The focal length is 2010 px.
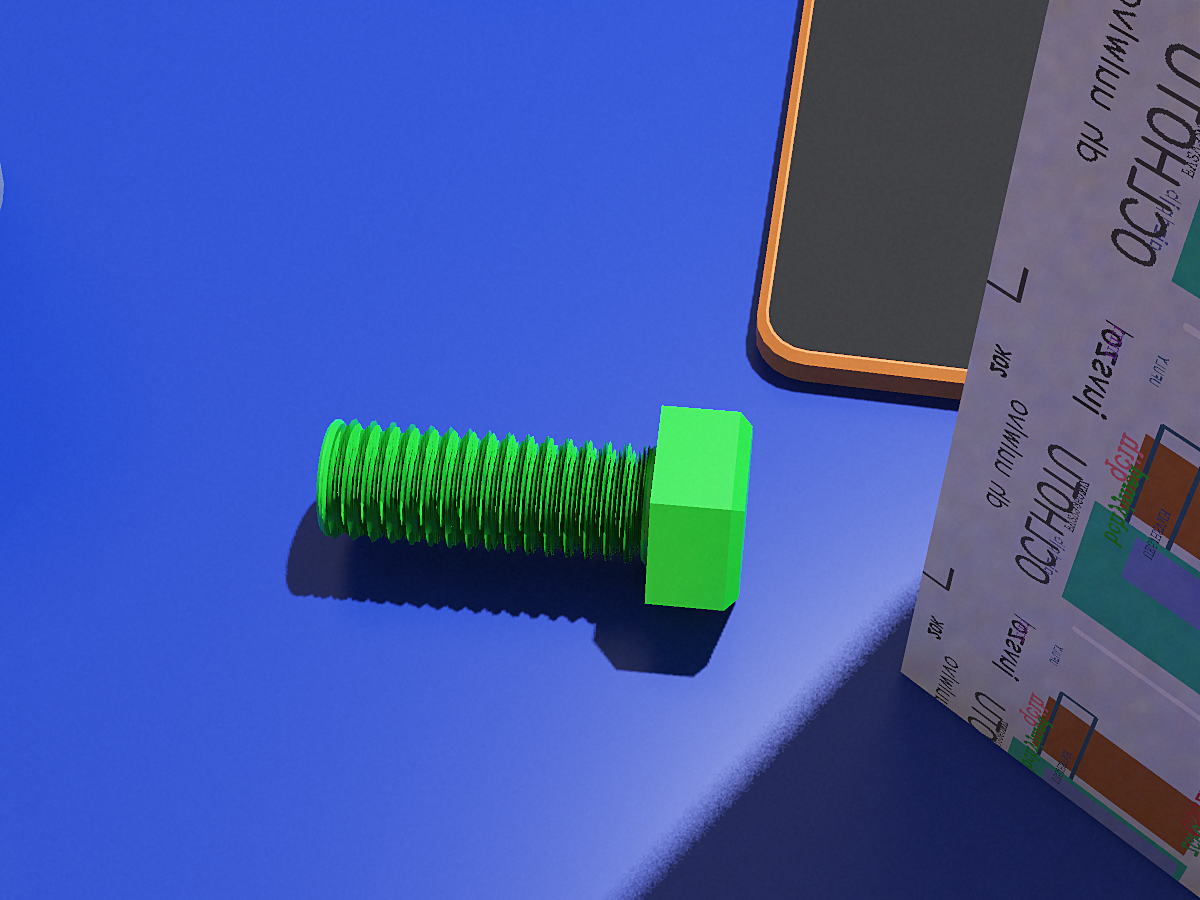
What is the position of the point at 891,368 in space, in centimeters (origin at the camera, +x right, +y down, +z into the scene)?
(5.0, -1.4, 34.7)

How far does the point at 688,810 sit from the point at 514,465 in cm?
6.1

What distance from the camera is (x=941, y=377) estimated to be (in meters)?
0.347

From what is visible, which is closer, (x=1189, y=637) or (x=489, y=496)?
(x=1189, y=637)

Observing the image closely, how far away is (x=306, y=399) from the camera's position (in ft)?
1.168

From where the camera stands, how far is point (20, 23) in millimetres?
408

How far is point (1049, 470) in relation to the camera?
10.00 inches

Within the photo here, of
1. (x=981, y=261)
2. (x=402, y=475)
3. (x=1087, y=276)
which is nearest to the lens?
(x=1087, y=276)

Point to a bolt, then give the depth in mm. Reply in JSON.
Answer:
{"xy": [556, 496], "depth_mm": 320}

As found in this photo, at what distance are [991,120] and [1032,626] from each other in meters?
0.128

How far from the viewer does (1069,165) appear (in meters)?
0.213

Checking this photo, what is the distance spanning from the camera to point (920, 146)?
0.373 m

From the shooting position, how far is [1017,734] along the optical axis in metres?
0.309

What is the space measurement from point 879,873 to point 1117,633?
6.1cm

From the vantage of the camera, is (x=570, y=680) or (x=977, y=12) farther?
(x=977, y=12)

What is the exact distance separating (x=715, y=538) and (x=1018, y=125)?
117 millimetres

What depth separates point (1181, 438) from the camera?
9.07 inches

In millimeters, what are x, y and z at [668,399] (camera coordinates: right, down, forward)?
(12, -9, 354)
